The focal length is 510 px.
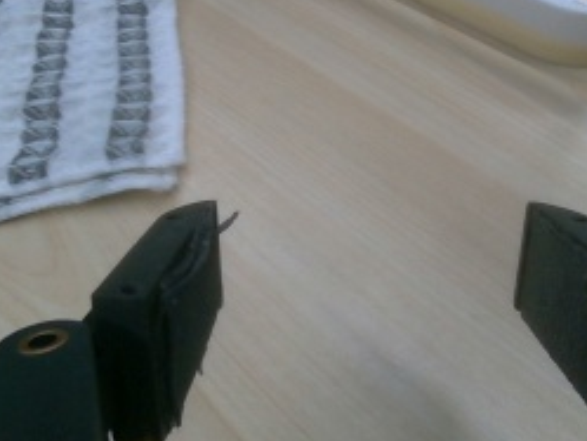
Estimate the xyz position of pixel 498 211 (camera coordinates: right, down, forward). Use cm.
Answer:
(6.9, -0.3, 16.9)

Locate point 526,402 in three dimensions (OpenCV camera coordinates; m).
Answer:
(0.063, 0.049, 0.135)

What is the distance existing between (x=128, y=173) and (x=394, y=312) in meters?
0.104

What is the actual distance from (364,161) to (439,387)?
82mm

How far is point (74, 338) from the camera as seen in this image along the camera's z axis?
0.067 metres

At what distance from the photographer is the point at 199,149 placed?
0.195 meters

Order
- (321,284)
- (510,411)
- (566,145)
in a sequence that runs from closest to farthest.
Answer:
(510,411)
(321,284)
(566,145)

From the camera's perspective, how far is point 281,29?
9.11 inches

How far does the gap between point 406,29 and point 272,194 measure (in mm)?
106

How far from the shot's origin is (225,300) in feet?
0.524

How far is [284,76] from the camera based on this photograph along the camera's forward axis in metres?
0.213

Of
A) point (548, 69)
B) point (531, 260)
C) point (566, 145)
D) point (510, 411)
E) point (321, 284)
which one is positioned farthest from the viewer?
point (548, 69)

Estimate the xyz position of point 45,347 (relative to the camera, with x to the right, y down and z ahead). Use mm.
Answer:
(-31, 16, 67)

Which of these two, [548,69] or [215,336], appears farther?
[548,69]

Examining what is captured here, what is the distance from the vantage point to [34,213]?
0.184 meters

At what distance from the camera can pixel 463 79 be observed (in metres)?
0.205

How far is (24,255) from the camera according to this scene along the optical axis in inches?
6.88

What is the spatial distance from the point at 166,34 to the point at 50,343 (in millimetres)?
188

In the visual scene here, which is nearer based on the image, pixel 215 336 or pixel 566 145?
pixel 215 336

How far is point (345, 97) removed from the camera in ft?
0.668

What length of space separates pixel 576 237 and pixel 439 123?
11.8 cm

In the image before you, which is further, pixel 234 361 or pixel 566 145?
pixel 566 145

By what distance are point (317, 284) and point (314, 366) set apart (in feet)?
0.084
